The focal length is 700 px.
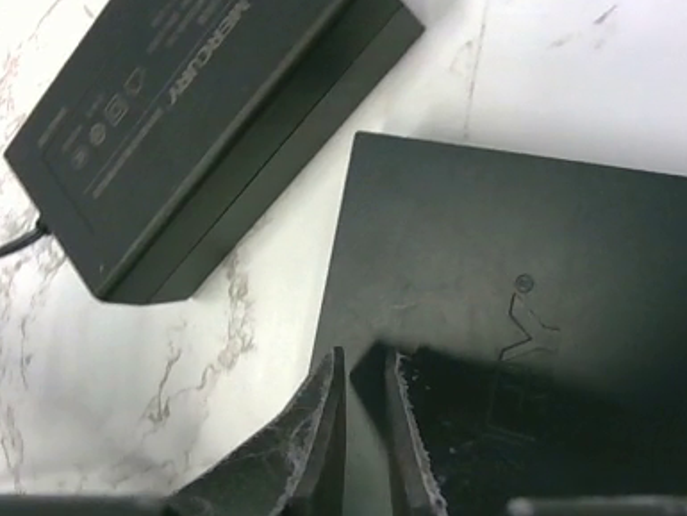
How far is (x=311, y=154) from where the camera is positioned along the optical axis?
0.190 meters

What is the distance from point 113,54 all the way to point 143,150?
28mm

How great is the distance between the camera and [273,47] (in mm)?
158

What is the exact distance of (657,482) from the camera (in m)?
0.127

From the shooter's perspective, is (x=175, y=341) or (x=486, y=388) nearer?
(x=486, y=388)

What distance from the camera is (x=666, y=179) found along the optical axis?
0.425 ft

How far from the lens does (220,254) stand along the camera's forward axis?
20.1cm

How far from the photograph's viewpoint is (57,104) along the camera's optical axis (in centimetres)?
19.0

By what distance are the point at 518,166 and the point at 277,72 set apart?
0.058 meters

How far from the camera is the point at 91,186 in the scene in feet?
0.598

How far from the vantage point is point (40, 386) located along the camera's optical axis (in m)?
0.242

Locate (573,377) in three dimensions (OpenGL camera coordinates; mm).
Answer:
(45, -24, -135)

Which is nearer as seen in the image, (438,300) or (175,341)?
(438,300)

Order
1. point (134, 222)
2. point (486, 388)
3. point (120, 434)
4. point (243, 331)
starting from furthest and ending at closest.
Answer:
point (120, 434) → point (243, 331) → point (134, 222) → point (486, 388)

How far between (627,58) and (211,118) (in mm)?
97

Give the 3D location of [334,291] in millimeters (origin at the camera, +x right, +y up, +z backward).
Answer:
(-2, -8, -161)

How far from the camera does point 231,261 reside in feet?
0.677

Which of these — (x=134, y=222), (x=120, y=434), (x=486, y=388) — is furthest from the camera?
(x=120, y=434)

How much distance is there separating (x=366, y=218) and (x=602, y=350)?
58 mm

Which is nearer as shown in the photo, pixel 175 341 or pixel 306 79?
pixel 306 79

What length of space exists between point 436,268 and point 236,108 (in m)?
0.059

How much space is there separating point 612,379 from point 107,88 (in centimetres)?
14.0

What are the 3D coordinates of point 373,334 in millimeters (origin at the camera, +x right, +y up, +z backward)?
(7, -17, -156)
